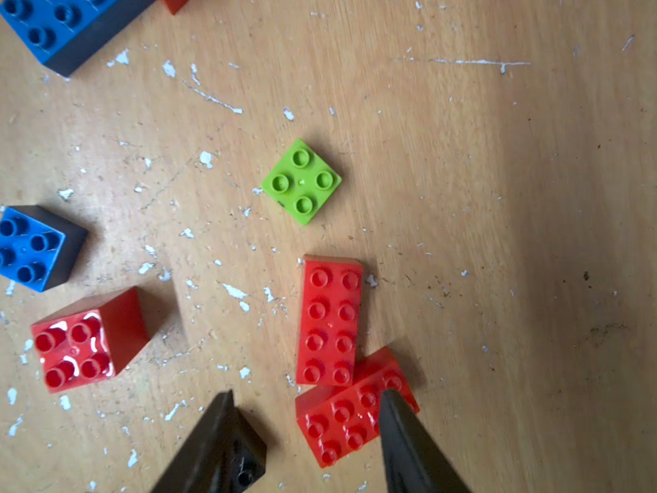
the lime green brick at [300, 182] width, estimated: 3 cm.
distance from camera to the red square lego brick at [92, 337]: 15 cm.
